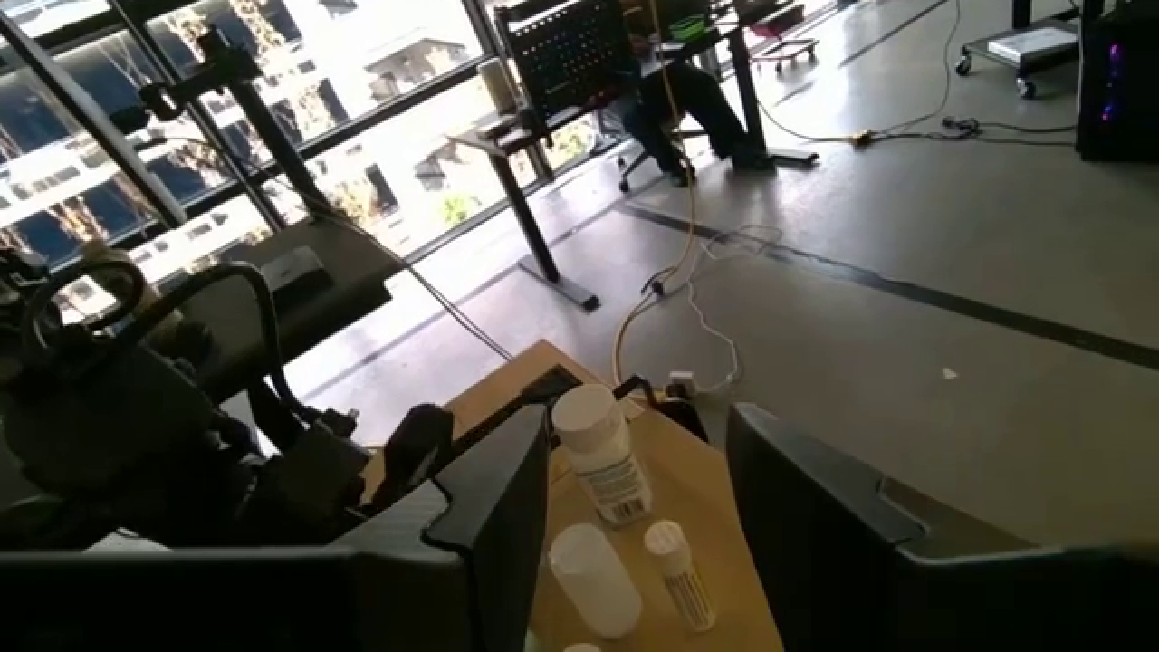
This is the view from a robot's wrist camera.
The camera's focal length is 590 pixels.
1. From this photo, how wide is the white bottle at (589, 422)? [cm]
3.7
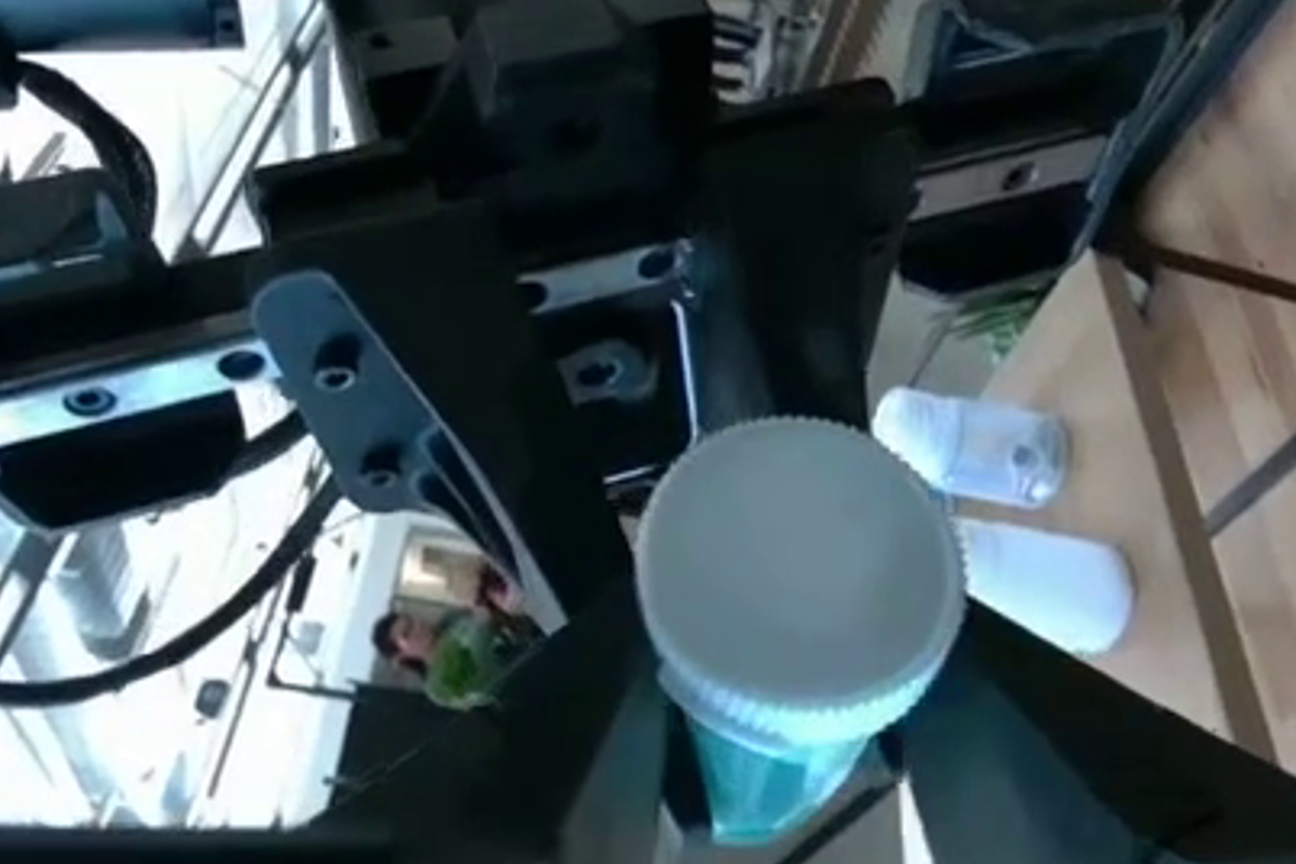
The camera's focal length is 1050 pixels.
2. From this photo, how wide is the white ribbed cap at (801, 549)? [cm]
2.7
